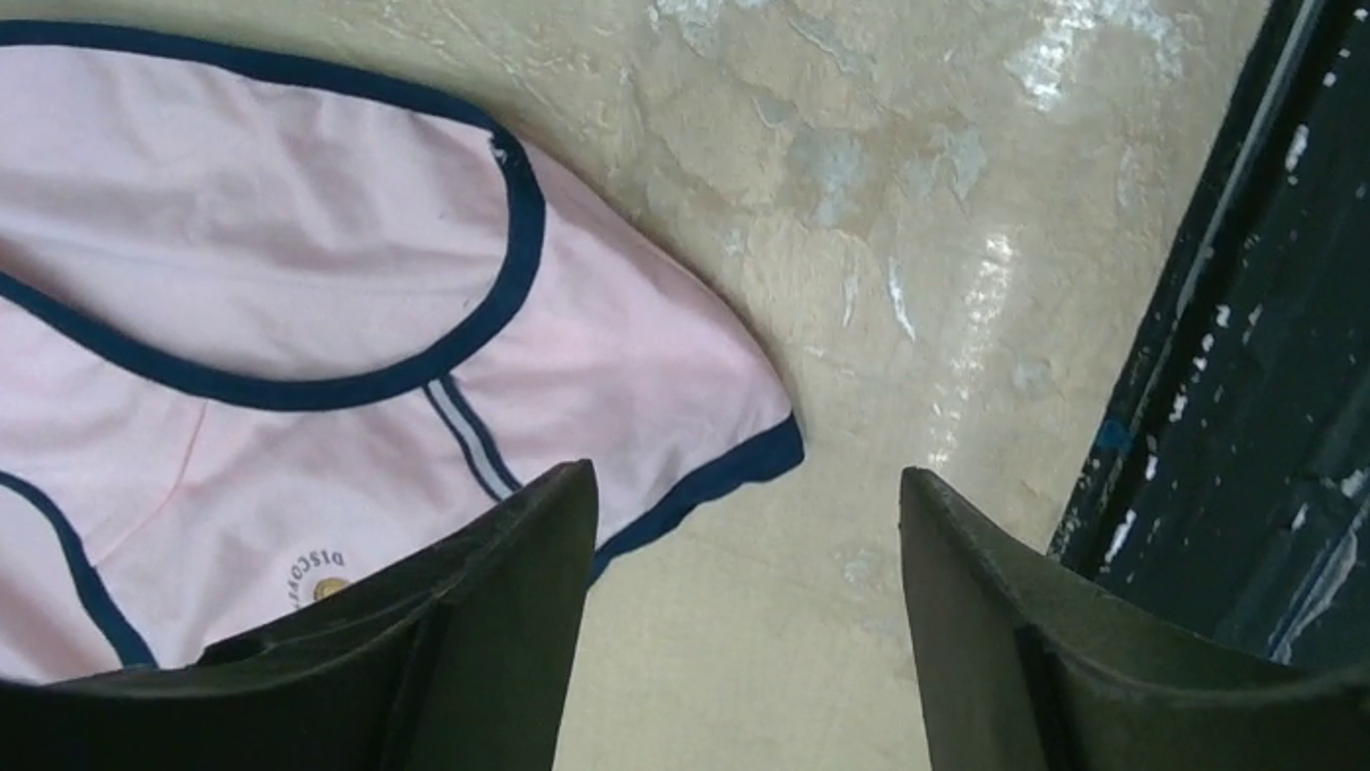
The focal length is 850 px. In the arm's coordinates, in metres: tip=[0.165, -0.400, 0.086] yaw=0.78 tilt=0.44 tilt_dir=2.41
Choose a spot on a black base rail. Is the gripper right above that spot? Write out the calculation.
Black base rail: pixel (1359, 314)
Where the gripper would land: (767, 319)
Gap right in the image ≈ 0.148 m
Gap up in the image ≈ 0.004 m
Image right, in the arm's axes = (cos(yaw), sin(yaw)) = (cos(0.78), sin(0.78)) = (0.711, 0.703)
Image up, in the arm's axes = (-sin(yaw), cos(yaw)) = (-0.703, 0.711)
Move = gap right × image right + gap up × image up = 0.148 × (0.711, 0.703) + 0.004 × (-0.703, 0.711) = (0.102, 0.107) m
New position = tip + move = (0.165, -0.400) + (0.102, 0.107) = (0.267, -0.293) m
Length of the move = √(0.102² + 0.107²) = 0.148 m
Lined up (within 0.02 m)? 0.148 ≥ 0.02, so no
